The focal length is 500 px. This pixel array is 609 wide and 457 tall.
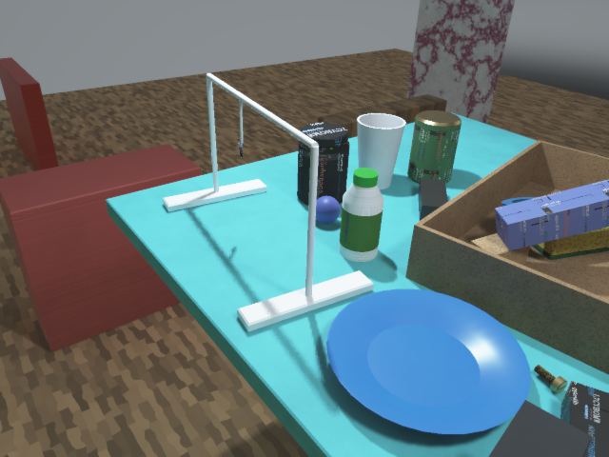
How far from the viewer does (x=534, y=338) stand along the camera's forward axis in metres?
0.527

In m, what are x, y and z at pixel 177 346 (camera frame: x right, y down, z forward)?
(-0.436, 0.403, 1.720)

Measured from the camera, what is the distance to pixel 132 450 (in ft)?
4.493

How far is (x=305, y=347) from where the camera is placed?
50.6cm

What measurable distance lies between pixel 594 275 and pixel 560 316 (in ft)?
0.559

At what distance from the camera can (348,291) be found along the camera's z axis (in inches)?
22.50

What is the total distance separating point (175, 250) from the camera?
25.69 inches

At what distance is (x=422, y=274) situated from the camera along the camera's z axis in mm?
598

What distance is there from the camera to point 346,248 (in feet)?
2.104

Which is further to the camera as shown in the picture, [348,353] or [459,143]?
[459,143]

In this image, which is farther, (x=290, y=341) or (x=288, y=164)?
(x=288, y=164)

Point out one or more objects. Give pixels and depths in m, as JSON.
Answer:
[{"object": "jar", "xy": [327, 163], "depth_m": 0.723}, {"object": "block", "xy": [431, 196], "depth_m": 0.754}, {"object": "ball", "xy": [327, 209], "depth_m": 0.701}, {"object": "bolt", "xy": [555, 382], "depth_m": 0.460}]

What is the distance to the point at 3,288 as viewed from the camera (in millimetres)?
1960

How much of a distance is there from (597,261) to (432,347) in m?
0.305

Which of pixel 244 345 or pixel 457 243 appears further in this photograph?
pixel 457 243

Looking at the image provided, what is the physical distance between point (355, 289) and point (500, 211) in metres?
0.209

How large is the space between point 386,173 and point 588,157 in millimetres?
317

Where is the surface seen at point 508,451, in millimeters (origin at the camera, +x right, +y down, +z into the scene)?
(130, 142, 319)
